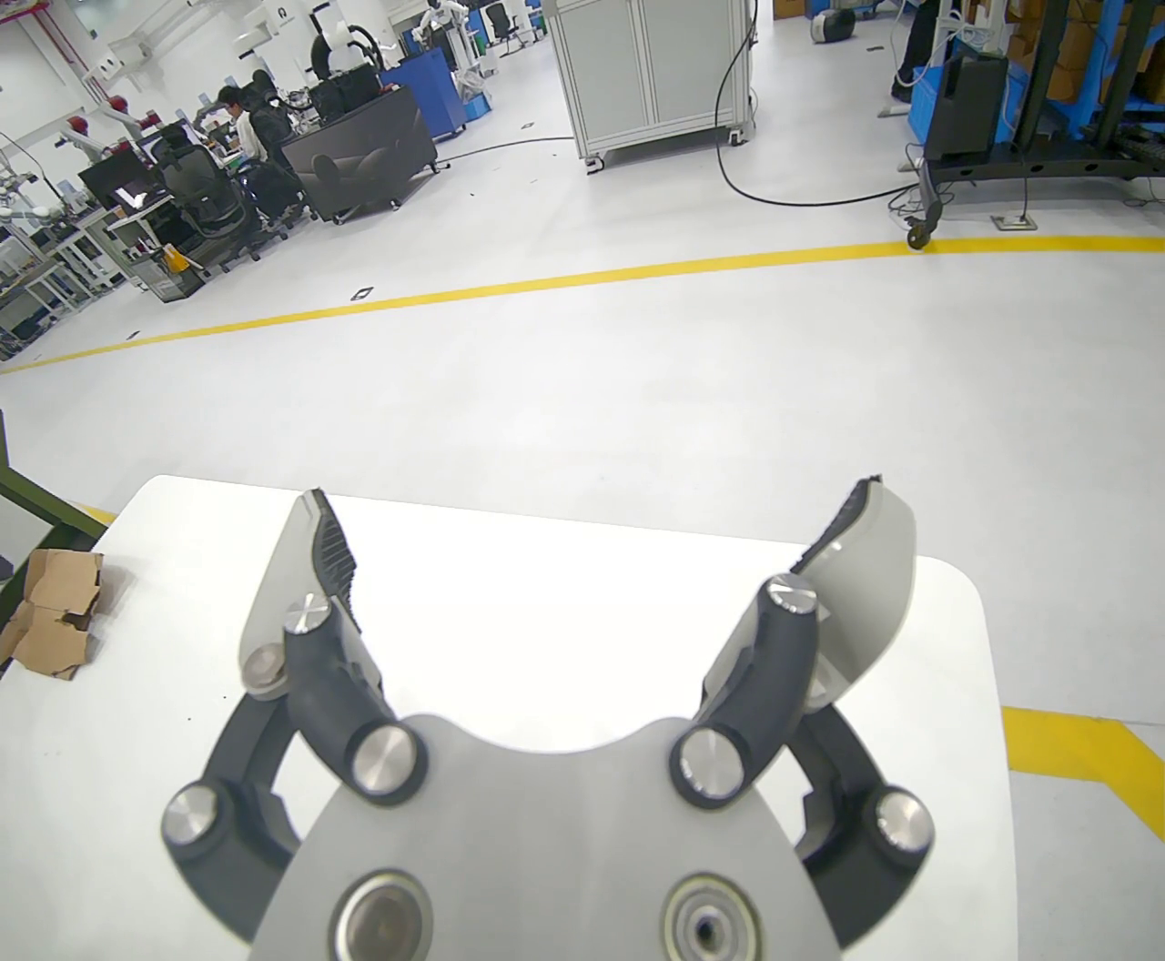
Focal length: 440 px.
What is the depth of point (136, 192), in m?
2.860
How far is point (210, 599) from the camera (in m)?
0.457
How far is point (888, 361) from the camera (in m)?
1.135
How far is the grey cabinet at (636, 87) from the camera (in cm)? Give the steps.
Real size ≈ 96.0 cm
Edges: (562, 87), (750, 87)
Size in pixels = 750 - 562 = 188 px
Distance = focal length · real size / size in pixels = 440 · 96.0 / 188 = 224.7 cm
